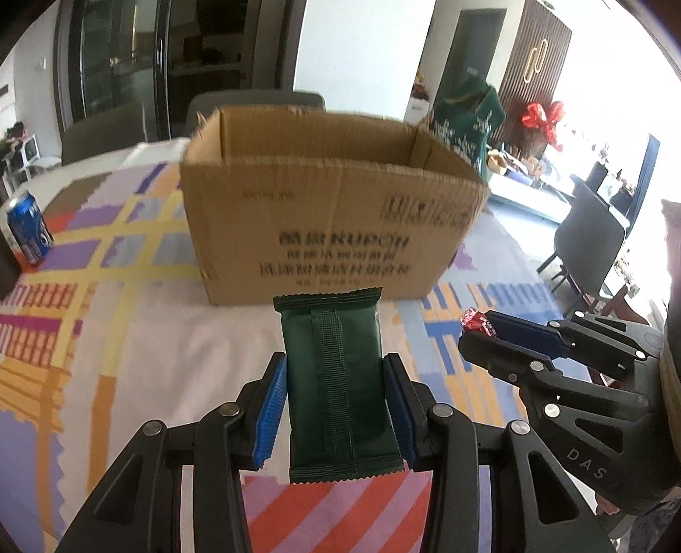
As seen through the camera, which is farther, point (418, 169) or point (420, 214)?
point (418, 169)

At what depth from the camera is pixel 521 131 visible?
6.218 feet

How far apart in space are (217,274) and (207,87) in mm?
3366

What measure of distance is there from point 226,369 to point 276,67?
1.483m

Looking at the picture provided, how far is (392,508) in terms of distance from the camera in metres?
0.145

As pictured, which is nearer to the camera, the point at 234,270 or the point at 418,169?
the point at 234,270

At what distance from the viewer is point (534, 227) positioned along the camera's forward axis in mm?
2236

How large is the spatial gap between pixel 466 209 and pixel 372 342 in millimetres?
140

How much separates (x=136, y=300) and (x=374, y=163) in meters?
0.312

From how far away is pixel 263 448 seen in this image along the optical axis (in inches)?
2.71

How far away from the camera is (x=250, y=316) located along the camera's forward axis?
0.789 ft

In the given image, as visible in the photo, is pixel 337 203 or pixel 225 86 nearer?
pixel 337 203

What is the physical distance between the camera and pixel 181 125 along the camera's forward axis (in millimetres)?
2460

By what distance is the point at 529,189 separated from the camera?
1991 mm

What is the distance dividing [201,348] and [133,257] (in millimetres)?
166

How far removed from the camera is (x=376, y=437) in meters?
0.103

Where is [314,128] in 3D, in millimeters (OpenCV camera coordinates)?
(-27, -160, 258)

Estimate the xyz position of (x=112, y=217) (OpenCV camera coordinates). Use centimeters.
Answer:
(-35.8, -10.1, 30.4)

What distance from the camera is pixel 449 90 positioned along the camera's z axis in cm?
261.8

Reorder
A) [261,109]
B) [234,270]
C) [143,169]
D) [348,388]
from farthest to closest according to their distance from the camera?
[143,169] > [261,109] > [234,270] > [348,388]

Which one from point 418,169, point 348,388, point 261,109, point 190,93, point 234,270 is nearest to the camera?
point 348,388

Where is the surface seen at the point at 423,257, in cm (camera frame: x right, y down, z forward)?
(7.5, -1.7, 23.4)

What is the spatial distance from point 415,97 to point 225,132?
3.572 m
